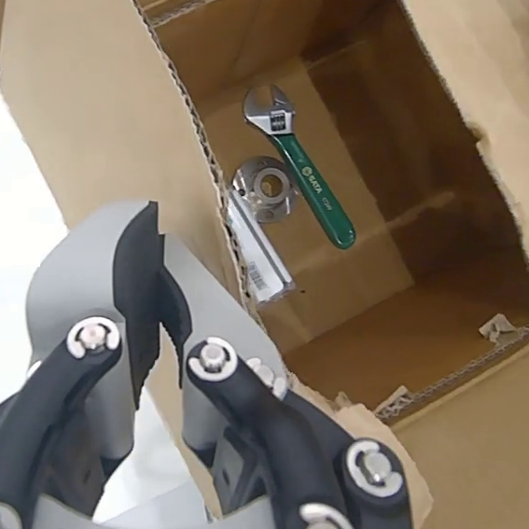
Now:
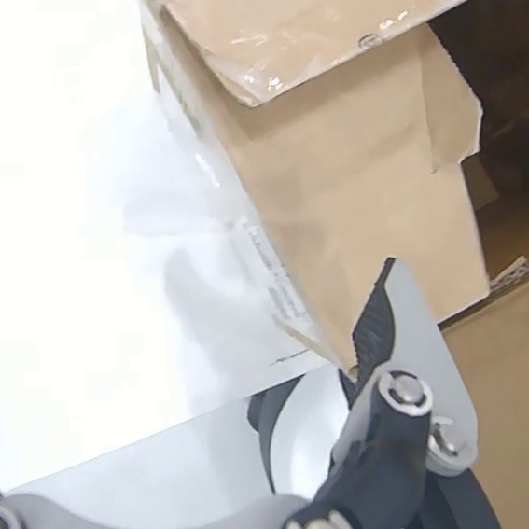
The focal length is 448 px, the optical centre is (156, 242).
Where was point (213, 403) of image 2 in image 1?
[121, 509]
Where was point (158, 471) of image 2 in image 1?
out of view
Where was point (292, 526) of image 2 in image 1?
on the gripper
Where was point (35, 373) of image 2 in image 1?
out of view
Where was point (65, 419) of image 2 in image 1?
out of view
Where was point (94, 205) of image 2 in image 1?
out of view
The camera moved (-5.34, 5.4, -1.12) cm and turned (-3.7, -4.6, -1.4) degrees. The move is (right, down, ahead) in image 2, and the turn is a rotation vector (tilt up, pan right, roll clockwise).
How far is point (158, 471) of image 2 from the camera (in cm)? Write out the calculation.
In image 1: out of view, so can't triangulate
Depth ≈ 99.4 cm
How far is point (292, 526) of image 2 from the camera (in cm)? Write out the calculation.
In image 1: it moves with the camera, so can't triangulate
Depth ≈ 5.7 cm
